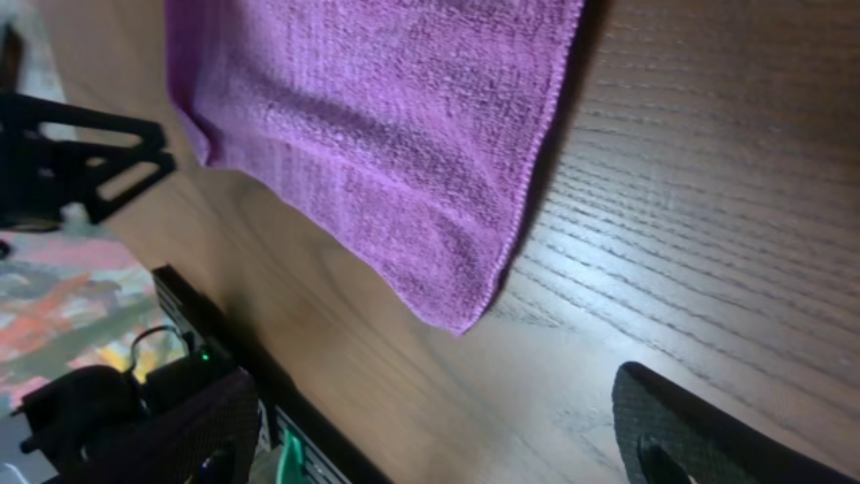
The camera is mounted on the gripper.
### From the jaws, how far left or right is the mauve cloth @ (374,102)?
Centering the tool tip on the mauve cloth @ (374,102) calls for a sideways translation of 2.7 cm left.

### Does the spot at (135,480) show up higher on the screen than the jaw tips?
No.

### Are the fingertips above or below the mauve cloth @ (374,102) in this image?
The fingertips appear below the mauve cloth @ (374,102) in the image.

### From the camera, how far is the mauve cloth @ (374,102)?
The range from the camera to the mauve cloth @ (374,102) is 22.1 cm.

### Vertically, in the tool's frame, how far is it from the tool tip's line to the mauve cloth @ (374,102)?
In the eye-in-hand camera, the up/down gap between the gripper's aim and the mauve cloth @ (374,102) is 4.3 cm up.

